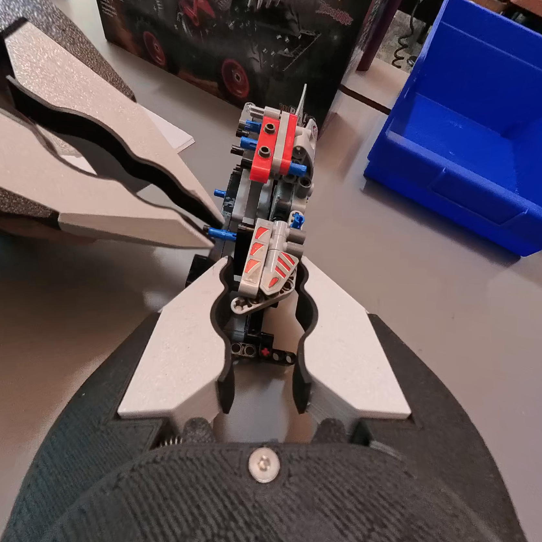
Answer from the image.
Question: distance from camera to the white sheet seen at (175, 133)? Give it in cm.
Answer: 25.0cm

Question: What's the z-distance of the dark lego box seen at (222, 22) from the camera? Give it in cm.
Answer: 24.4cm

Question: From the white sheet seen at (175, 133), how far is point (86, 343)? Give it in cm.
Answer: 20.1cm

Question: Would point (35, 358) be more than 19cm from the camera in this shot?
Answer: No

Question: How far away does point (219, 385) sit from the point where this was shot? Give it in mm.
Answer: 69mm

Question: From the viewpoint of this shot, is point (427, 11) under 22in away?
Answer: No

